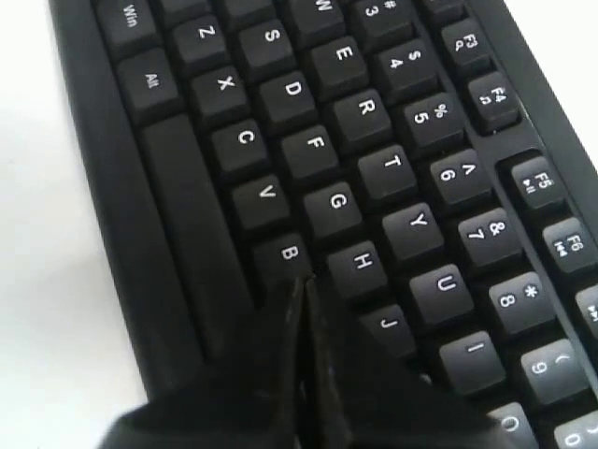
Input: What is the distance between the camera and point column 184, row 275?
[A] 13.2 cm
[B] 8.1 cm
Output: A
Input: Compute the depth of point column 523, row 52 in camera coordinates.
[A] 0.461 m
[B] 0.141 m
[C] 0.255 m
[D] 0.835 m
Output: B
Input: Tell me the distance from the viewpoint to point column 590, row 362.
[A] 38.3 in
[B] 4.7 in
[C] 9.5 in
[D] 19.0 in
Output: B
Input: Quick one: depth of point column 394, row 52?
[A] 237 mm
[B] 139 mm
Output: B
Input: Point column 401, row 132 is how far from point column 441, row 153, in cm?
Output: 1.3 cm
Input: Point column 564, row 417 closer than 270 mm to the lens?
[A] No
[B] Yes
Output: B
